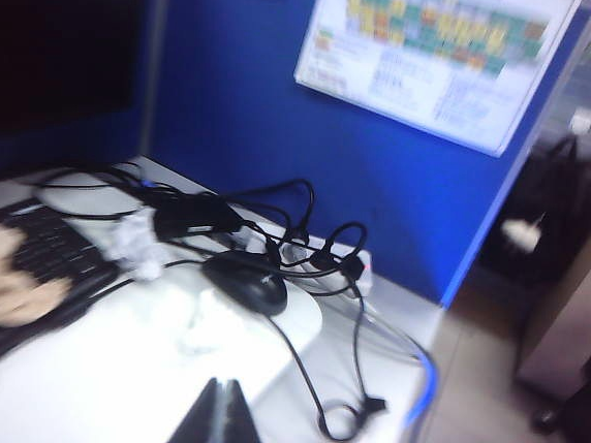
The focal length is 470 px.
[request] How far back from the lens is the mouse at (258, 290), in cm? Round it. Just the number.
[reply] 51
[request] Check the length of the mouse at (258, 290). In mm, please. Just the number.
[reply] 100
